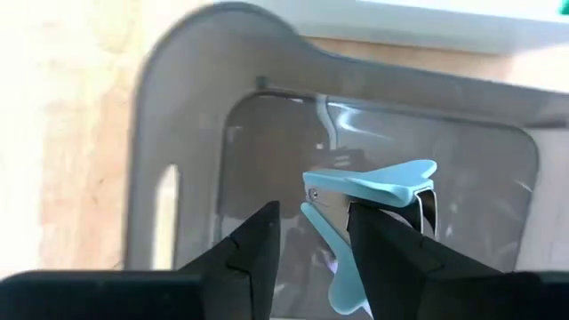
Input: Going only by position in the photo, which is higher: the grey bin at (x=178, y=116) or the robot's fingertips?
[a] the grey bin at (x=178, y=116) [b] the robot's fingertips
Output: [a]
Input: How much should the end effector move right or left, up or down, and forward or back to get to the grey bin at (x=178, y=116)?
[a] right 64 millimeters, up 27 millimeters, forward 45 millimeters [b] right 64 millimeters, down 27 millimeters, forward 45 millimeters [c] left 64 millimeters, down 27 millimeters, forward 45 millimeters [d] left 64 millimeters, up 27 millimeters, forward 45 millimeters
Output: [d]
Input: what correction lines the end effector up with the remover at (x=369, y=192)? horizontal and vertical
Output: Right 18 millimeters, up 12 millimeters.
